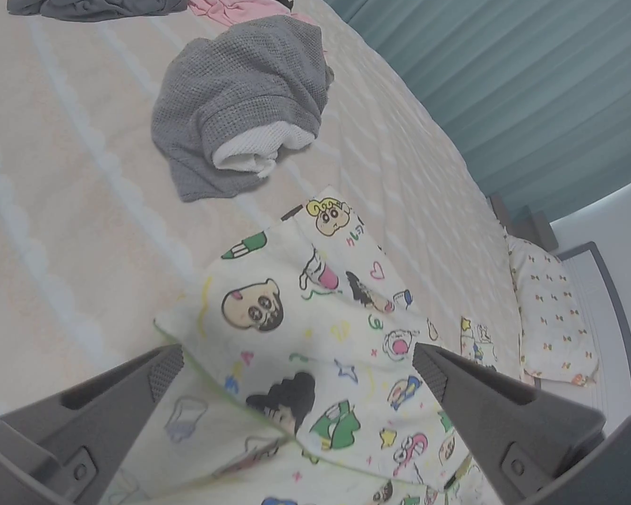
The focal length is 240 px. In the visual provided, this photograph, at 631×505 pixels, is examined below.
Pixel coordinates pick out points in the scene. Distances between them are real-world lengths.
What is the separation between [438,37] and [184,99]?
135.4cm

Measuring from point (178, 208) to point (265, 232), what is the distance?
71 millimetres

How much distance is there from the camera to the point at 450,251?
467 mm

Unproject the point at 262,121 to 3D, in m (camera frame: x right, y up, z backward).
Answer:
(-0.039, 0.098, -0.166)

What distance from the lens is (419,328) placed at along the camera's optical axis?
283mm

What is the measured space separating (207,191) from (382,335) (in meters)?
0.212

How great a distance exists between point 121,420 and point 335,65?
24.68 inches

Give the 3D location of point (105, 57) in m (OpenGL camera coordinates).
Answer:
(-0.208, 0.190, -0.144)

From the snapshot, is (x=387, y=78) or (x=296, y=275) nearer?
(x=296, y=275)

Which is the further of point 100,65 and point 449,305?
point 449,305

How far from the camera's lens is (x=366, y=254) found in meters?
0.266

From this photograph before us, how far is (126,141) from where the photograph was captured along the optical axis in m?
0.150

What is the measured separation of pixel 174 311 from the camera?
0.473 ft

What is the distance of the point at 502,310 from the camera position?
24.59 inches

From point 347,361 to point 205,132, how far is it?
0.217 meters

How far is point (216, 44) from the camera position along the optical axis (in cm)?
13.8

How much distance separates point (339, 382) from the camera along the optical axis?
0.192 meters

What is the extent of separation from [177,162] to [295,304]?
0.147m

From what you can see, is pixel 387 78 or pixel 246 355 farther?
pixel 387 78

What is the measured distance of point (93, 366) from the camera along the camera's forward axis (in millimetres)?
102

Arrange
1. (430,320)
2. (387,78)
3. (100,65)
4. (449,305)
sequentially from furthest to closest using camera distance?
1. (387,78)
2. (449,305)
3. (430,320)
4. (100,65)

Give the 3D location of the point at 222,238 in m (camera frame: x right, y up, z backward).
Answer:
(-0.072, 0.010, -0.183)

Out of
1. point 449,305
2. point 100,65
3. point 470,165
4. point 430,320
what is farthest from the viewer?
point 470,165
